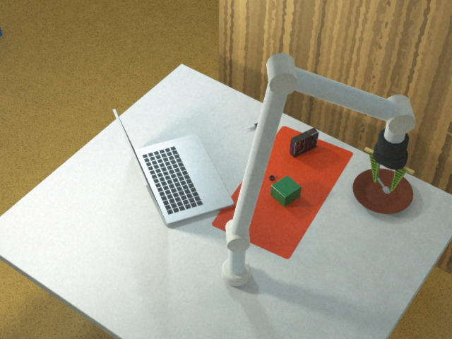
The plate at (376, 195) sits 233 cm from the camera.
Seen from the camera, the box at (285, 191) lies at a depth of 229 cm.
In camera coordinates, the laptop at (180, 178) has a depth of 236 cm.
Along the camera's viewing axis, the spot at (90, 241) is 220 cm out.
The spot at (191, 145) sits 246 cm from the camera.
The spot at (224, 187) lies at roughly 234 cm from the camera.
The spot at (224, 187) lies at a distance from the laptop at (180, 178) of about 14 cm.
